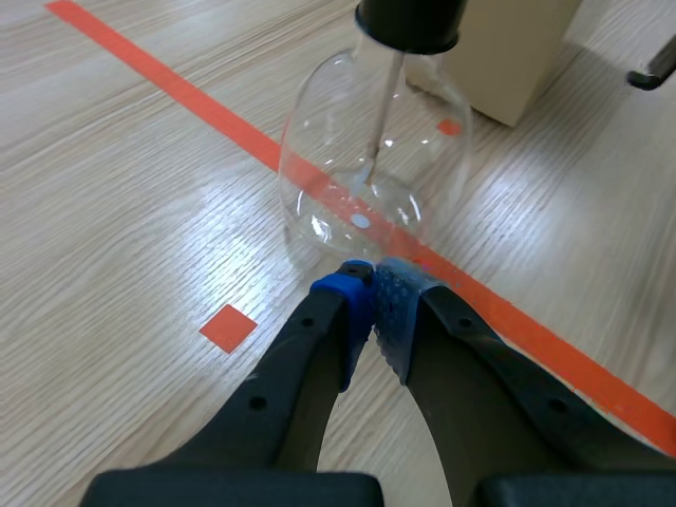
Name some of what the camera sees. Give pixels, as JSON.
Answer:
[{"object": "glass flask", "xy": [370, 180]}]

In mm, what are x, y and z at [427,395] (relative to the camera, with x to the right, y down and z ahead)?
(22, 34, 107)

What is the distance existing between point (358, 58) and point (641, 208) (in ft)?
0.769

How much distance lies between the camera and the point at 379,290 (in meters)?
0.129

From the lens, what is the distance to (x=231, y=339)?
0.659 ft

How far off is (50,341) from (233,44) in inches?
10.19

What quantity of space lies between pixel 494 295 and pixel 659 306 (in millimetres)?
98

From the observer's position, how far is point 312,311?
104 mm

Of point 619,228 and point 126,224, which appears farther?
point 619,228

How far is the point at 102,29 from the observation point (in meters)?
0.324

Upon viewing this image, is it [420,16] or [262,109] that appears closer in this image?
[420,16]

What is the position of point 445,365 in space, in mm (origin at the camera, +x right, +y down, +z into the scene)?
(24, 24, 96)

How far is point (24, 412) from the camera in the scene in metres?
0.174

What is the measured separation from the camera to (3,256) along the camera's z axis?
212 millimetres

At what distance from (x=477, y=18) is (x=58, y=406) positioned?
1.050ft

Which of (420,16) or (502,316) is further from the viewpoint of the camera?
(502,316)

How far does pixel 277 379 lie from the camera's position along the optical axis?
7.8 cm

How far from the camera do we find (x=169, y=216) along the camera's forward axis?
0.235m
